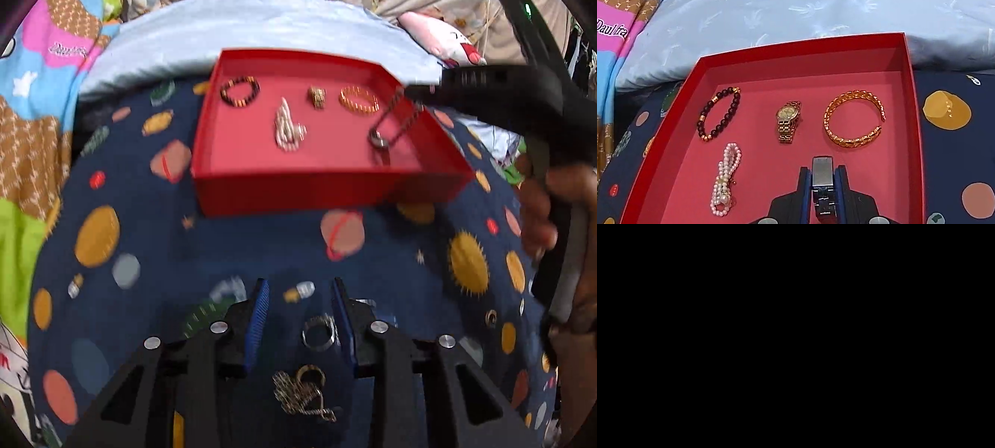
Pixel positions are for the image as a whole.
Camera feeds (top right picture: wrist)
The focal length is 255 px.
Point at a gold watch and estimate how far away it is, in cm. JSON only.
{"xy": [787, 121], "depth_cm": 23.5}
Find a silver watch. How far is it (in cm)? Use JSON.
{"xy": [823, 194], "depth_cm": 11.5}
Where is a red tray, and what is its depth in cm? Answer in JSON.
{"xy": [916, 132], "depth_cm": 16.5}
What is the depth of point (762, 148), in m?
0.240
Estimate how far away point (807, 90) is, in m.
0.274
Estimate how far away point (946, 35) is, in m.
0.239
